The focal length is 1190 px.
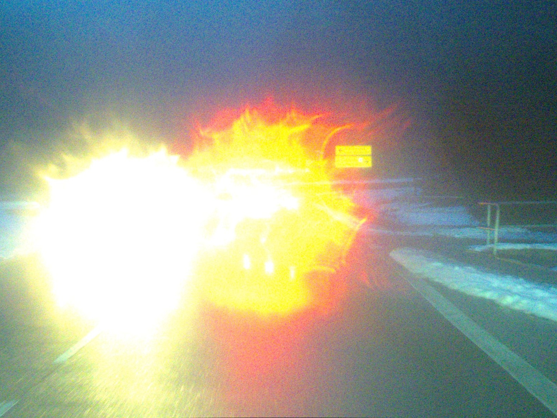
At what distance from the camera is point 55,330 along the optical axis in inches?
515

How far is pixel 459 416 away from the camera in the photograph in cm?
802

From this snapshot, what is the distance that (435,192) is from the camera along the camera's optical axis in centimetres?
5527

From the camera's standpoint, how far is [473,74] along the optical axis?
35.2 meters

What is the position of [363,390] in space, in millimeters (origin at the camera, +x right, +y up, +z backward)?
(657, -1380, -9156)

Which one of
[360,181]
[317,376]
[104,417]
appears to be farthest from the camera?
[360,181]

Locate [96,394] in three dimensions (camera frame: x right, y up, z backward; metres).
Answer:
(-1.38, -1.39, -9.05)

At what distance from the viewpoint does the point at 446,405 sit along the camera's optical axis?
28.0 feet

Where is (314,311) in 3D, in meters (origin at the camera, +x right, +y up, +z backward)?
(0.45, -1.24, -14.61)

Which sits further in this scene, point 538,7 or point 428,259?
point 538,7

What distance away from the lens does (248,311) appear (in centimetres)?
1489

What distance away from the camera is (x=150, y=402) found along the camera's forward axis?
28.3 ft

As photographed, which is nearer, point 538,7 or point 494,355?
point 494,355

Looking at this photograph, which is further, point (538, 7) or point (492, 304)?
point (538, 7)

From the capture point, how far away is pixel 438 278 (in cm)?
1897

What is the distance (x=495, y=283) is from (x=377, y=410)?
918cm

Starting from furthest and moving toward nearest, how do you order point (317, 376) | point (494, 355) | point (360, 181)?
point (360, 181)
point (494, 355)
point (317, 376)

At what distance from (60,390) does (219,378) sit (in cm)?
131

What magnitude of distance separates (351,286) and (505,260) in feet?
167

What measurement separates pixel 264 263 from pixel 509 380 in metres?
23.6

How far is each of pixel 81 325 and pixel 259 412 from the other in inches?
228

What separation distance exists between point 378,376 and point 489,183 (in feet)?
84.8

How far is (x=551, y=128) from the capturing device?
112ft
